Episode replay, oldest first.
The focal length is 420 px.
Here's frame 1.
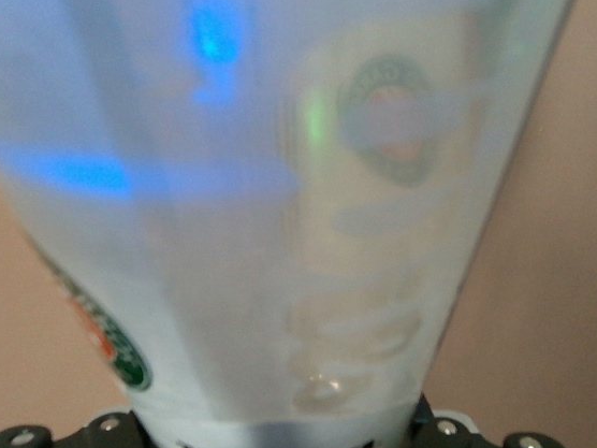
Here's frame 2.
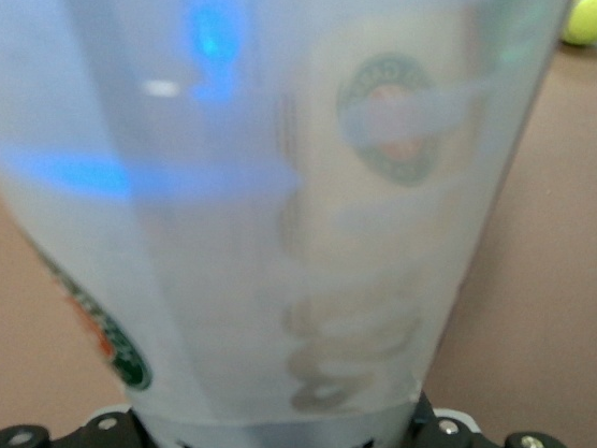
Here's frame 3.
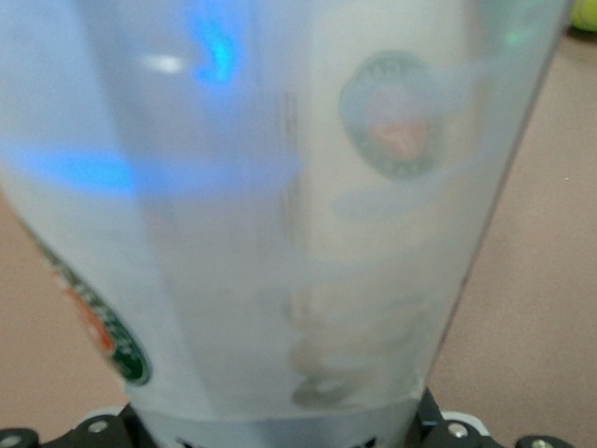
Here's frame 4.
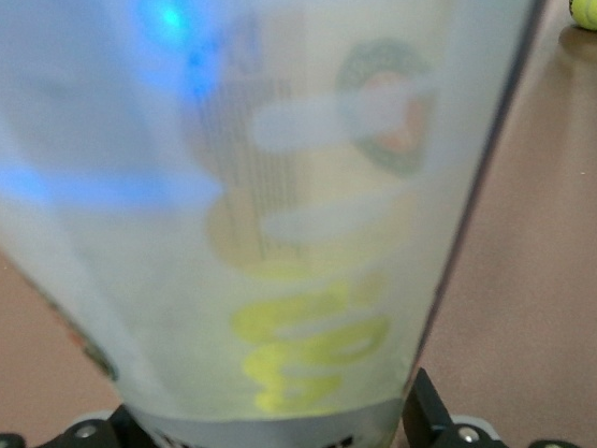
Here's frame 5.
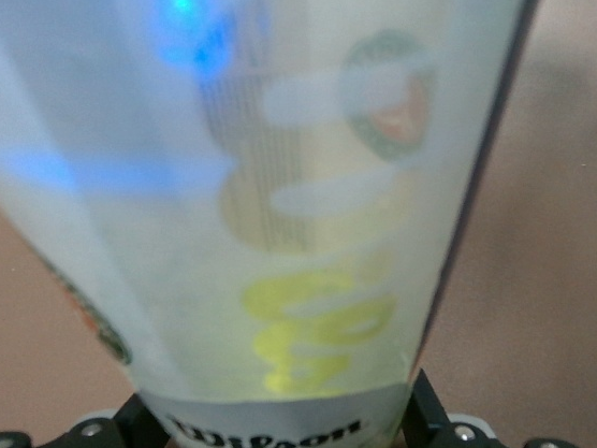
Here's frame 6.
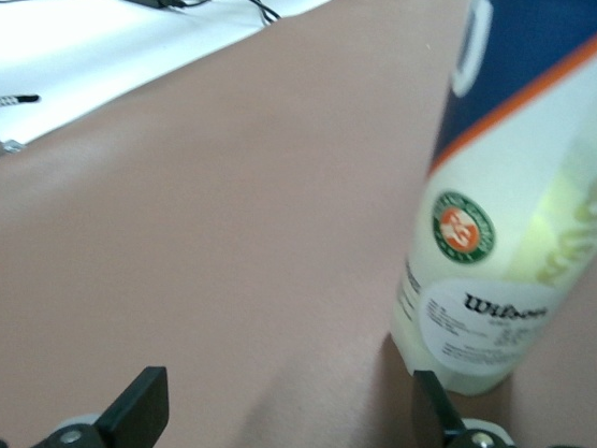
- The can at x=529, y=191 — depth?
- Approximately 13.2 cm.
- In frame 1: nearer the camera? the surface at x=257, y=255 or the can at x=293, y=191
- The closer one is the surface at x=257, y=255.
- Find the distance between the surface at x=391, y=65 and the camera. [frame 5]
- Roughly 6.6 cm.
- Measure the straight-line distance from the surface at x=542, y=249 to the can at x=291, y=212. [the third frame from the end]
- Looks like 18.9 cm.
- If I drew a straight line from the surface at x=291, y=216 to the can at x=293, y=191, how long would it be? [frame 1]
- About 1.0 cm, straight-line.
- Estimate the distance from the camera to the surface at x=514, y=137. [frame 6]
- 12.5 cm, roughly.
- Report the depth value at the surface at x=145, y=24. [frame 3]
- The surface at x=145, y=24 sits about 14.5 cm away.
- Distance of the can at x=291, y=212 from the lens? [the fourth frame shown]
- 8.3 cm from the camera.
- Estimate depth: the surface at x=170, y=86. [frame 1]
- It's roughly 14.6 cm from the lens.
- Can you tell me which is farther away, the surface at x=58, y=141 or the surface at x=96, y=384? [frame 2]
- The surface at x=96, y=384 is the farther one.
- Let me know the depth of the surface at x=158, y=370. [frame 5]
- It's about 7.3 cm away.
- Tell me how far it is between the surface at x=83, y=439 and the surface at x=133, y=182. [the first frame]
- roughly 7.3 cm
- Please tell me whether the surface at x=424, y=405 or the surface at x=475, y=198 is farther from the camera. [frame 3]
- the surface at x=475, y=198
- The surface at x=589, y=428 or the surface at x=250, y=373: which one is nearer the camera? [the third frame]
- The surface at x=250, y=373 is nearer.
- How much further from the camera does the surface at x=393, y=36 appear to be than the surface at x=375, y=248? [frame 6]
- Roughly 33.2 cm farther from the camera.
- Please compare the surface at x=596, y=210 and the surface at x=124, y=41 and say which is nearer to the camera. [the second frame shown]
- The surface at x=124, y=41 is closer to the camera.
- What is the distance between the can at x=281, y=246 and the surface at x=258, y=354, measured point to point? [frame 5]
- 2.1 cm or so.
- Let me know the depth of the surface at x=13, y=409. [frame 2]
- Looks like 17.1 cm.
